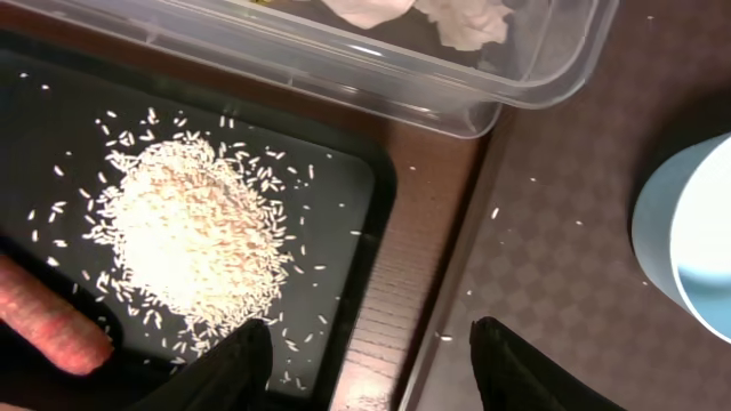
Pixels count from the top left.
camera range to the point at <154, 152>:
221 millimetres.
estimated depth of the point at <91, 85>:
218 millimetres.
distance camera to the point at <80, 133>:
220 millimetres.
the point at <635, 27> depth from viewpoint:
218 millimetres.
